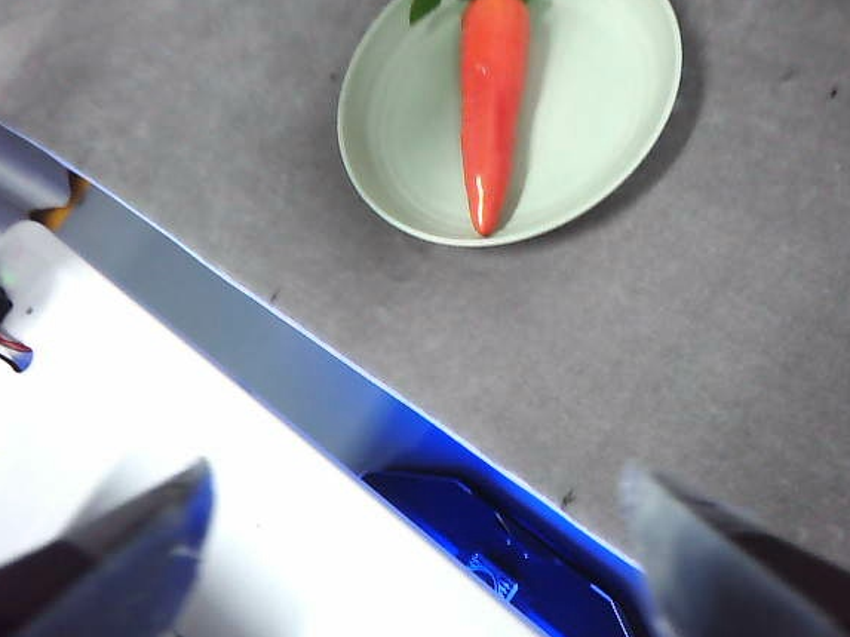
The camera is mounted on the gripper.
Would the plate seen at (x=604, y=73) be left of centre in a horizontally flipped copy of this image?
yes
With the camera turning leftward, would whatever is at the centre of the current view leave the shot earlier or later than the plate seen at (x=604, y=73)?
later
